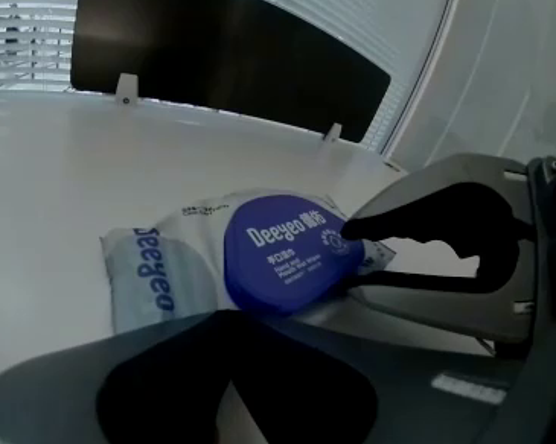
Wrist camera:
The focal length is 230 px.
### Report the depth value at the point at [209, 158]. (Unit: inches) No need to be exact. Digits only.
10

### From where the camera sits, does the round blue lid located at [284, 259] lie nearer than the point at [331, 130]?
Yep.

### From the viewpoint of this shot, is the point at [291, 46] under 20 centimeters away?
Nope.

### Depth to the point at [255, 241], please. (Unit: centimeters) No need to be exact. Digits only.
13

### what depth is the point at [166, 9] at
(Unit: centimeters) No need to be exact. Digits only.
25

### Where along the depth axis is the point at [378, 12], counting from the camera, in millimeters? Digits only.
456

